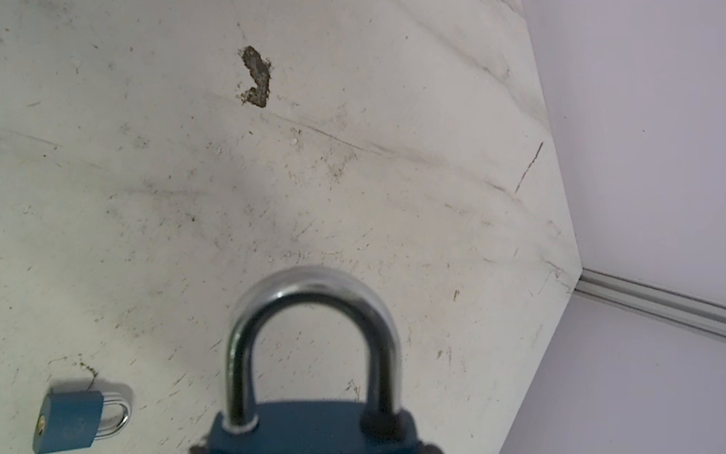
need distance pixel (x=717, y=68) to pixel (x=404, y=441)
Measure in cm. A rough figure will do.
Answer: 50 centimetres
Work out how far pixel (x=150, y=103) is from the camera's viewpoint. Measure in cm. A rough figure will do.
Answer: 22 centimetres
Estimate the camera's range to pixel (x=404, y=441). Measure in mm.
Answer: 87 millimetres
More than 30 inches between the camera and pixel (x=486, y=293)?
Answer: no
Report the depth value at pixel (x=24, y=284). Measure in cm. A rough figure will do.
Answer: 20 centimetres
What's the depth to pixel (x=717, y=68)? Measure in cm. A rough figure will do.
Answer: 45 centimetres
